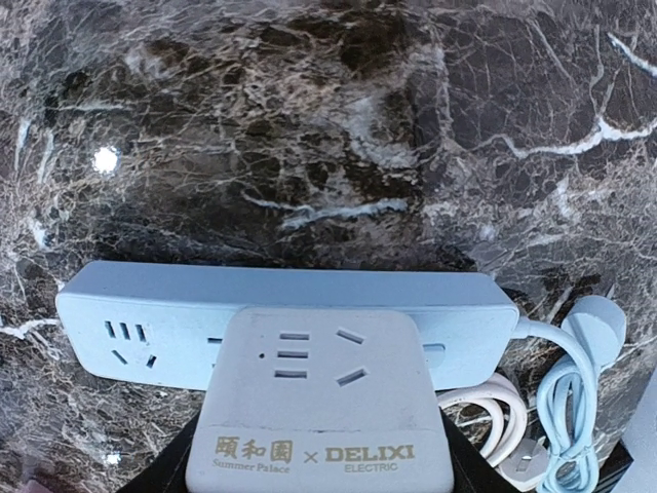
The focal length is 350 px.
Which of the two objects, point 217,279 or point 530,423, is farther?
point 530,423

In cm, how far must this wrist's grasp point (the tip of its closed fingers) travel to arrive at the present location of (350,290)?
4.5

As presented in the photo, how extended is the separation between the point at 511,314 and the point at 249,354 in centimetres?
9.3

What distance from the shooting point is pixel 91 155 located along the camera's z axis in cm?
11.5

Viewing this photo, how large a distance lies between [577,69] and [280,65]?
0.126 metres

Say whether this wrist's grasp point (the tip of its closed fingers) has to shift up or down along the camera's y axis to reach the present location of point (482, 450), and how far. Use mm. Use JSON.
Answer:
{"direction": "down", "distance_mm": 79}

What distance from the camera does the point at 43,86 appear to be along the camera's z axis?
102 millimetres

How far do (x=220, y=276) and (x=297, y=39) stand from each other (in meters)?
0.086

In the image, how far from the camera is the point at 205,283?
0.370 ft

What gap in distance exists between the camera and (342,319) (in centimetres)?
10.0

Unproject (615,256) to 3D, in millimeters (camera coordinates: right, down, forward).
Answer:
(162, 5, 145)

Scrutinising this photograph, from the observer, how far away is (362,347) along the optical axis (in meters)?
0.090

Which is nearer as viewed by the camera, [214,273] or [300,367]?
[300,367]

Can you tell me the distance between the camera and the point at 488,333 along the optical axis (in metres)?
0.117

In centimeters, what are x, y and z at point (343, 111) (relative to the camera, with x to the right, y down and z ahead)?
(0.9, -4.7, 11.6)

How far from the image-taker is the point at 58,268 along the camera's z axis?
13.1cm

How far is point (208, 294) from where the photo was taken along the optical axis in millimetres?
109

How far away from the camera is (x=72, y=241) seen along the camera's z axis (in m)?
0.127

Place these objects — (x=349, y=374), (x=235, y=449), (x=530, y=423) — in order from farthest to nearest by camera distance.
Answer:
1. (x=530, y=423)
2. (x=349, y=374)
3. (x=235, y=449)

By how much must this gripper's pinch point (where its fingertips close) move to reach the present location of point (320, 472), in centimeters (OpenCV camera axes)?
(0.0, -0.9, -3.5)

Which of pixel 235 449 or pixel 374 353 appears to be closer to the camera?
pixel 235 449

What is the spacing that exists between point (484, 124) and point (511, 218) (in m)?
0.042

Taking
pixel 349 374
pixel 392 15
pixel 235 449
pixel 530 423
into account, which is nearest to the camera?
pixel 235 449

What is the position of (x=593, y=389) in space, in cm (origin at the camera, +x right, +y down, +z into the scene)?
(14.9, 7.7, 14.0)

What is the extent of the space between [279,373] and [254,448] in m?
0.021

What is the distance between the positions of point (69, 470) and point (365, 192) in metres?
0.299

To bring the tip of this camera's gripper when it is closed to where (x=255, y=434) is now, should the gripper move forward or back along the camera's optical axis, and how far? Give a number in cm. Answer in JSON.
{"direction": "back", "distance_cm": 2.9}
